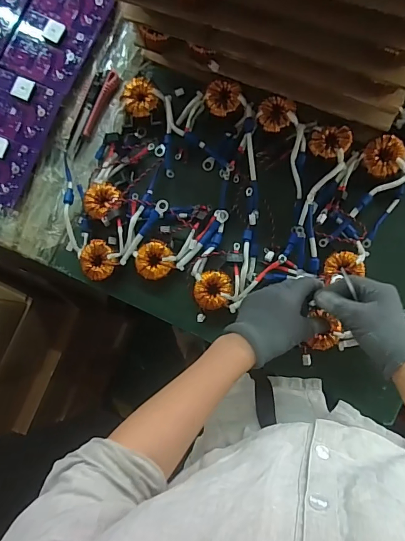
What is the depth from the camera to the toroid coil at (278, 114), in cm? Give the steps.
Opposite edges: (257, 110), (296, 110)
Actual size across the view ≈ 5.7 cm
Size in pixels = 296 − 257 = 39 px
Focal length ≈ 390 px
Distance = focal length × actual size ÷ size in pixels = 390 × 5.7 ÷ 39 = 57.0 cm
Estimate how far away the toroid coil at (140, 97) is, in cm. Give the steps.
Opposite edges: (139, 76), (139, 118)
Actual size across the view ≈ 6.6 cm
Size in pixels = 118 − 76 = 42 px
Distance = focal length × actual size ÷ size in pixels = 390 × 6.6 ÷ 42 = 61.3 cm
